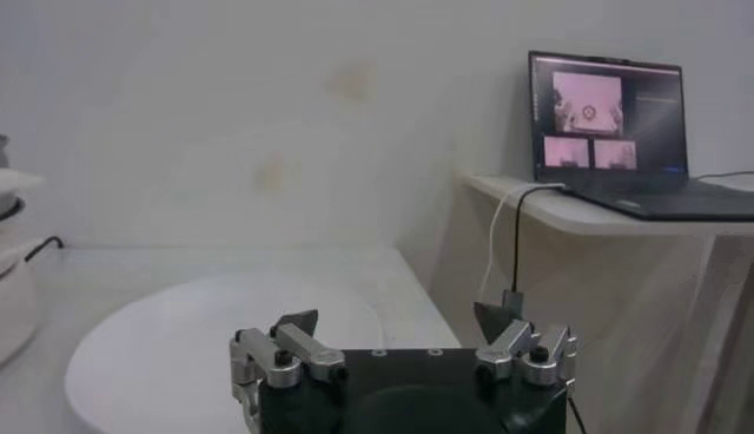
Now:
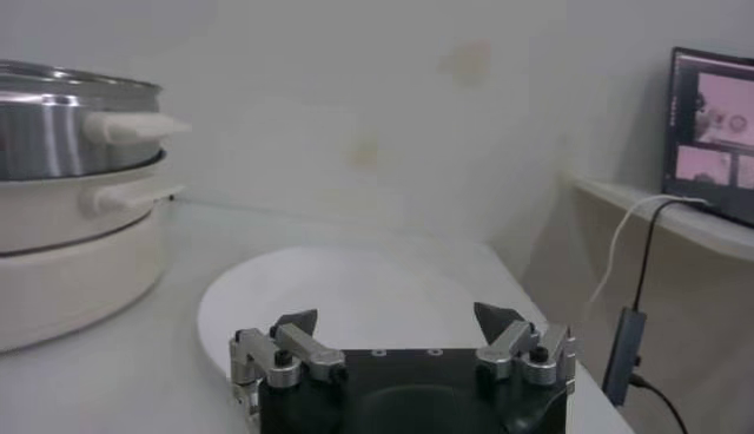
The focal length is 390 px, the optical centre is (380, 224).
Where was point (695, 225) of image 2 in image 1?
[548, 209]
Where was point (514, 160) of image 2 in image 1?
[406, 166]
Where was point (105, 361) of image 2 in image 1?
out of view
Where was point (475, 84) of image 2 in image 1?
[357, 97]
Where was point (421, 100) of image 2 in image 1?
[307, 118]
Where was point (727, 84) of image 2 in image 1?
[576, 80]
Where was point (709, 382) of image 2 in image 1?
[608, 343]
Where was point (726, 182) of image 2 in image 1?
[587, 165]
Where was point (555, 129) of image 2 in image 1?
[439, 132]
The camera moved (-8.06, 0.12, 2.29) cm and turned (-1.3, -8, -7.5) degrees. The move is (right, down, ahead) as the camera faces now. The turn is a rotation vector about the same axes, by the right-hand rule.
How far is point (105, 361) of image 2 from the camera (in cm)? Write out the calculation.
Same point in image 1: out of view, so can't triangulate
Depth by eye ≈ 33.1 cm
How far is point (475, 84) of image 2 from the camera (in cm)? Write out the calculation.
Same point in image 1: (357, 97)
Lens distortion: small
Corrected for the turn = (357, 97) rotated by (1.3, 8, 7.5) degrees = (429, 88)
Shift in x = 429 − 475 = -46 px
Pixels from centre = 429 − 380 = 49 px
Depth = (focal length × move right − pixels from centre × move ahead) ÷ shift = (390 × (-8.06) − 49 × 2.29) ÷ (-46) = (-3143.4 − 112.21) ÷ (-46) = -3255.61 ÷ (-46) = 70.8 cm
